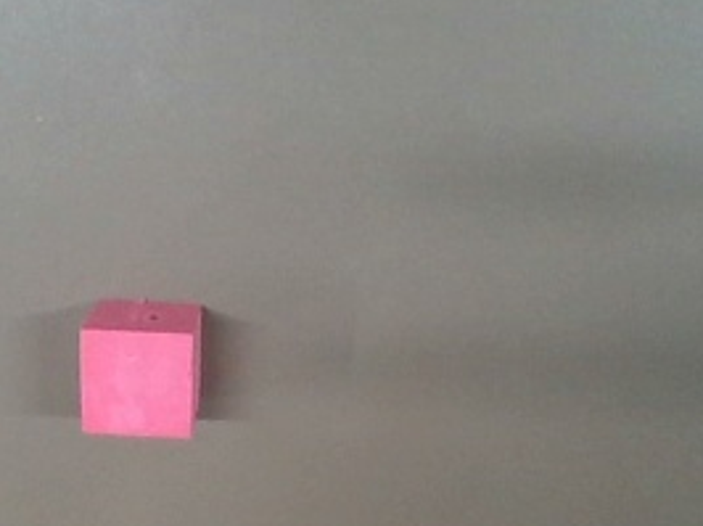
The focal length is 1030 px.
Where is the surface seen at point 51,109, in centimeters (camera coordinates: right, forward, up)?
(-16.4, 55.4, 8.4)

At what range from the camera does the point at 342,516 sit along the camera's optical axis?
2.026ft

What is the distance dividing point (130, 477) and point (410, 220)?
22.5cm

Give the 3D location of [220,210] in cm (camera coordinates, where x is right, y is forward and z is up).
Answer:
(-7.4, 57.3, 2.9)

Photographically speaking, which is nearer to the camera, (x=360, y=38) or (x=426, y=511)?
(x=360, y=38)

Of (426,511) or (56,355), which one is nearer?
(56,355)

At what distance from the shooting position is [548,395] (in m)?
0.610

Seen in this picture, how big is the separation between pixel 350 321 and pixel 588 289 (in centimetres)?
13.4

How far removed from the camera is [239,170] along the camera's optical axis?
1.868ft

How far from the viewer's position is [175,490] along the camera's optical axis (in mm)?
606

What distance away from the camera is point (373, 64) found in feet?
1.850

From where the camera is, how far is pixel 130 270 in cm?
57.6

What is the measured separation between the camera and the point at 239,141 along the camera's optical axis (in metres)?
0.566

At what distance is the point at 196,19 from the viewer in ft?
1.810

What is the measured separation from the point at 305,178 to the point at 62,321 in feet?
0.530

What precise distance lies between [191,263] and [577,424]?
245mm

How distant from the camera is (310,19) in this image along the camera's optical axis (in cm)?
55.7

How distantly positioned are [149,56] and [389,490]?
287 millimetres

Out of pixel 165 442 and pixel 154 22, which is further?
pixel 165 442

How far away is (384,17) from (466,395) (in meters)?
0.217

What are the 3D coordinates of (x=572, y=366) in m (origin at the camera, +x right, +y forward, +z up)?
(0.125, 0.608, -0.061)
